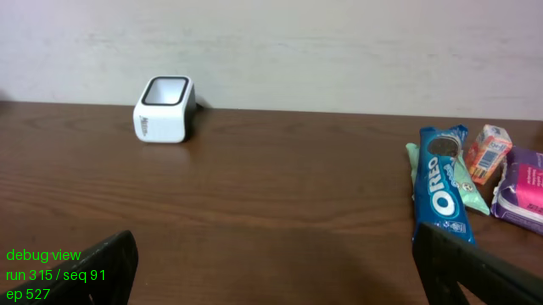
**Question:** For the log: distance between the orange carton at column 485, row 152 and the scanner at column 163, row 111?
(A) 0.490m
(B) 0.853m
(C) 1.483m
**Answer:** A

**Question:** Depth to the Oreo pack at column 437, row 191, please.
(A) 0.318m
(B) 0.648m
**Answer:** A

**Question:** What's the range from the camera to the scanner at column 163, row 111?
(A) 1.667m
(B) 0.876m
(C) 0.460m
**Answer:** C

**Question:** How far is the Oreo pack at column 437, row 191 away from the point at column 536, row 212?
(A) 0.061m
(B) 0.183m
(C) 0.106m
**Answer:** C

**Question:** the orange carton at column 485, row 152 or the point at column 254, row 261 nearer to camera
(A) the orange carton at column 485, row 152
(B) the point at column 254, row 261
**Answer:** B

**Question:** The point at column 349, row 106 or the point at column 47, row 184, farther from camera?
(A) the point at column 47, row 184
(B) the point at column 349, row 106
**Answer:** B

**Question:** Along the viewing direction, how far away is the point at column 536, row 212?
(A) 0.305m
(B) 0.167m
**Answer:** A

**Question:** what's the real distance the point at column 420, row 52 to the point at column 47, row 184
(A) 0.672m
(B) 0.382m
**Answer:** A

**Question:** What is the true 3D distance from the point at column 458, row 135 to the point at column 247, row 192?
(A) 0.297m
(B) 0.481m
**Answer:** A

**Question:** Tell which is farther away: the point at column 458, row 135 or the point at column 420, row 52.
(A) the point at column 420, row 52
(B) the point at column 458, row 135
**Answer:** A

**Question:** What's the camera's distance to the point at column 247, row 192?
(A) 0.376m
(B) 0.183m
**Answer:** A

